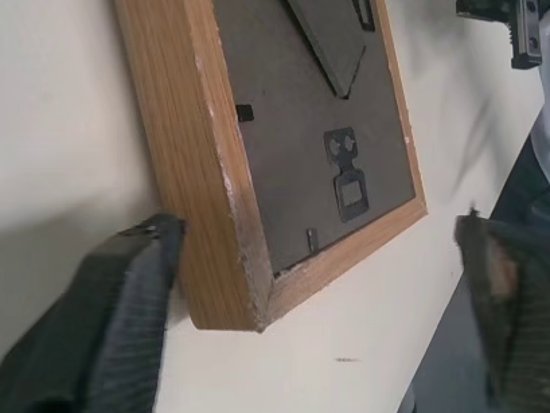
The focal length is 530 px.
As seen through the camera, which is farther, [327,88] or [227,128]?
[327,88]

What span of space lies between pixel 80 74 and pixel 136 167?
2.3 cm

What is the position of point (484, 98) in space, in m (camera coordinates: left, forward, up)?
(-0.149, 0.372, 0.076)

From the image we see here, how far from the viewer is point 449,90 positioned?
1.044 feet

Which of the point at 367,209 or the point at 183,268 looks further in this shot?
the point at 367,209

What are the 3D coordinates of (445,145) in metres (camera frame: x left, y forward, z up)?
(-0.099, 0.307, 0.035)

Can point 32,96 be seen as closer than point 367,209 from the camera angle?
Yes

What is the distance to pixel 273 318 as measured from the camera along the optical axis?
115 millimetres

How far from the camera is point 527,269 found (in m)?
0.077

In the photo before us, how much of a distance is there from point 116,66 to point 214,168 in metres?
0.033

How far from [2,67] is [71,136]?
0.058 ft

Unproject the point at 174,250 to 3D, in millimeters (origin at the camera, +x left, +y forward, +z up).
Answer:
(18, 94, -8)

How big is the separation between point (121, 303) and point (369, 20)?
0.151 metres

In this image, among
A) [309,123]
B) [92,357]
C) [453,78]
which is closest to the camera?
[92,357]

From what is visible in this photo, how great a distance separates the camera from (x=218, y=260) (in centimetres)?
11.3

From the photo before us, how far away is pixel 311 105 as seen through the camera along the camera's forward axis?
144 mm

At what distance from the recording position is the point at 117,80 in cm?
11.6

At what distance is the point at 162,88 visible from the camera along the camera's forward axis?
11.1 centimetres

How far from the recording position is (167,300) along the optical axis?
0.299ft

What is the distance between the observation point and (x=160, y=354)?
0.087 meters

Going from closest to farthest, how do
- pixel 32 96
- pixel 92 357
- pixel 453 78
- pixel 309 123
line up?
1. pixel 92 357
2. pixel 32 96
3. pixel 309 123
4. pixel 453 78

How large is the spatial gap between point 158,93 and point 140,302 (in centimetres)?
5.2

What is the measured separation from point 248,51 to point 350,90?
54 mm
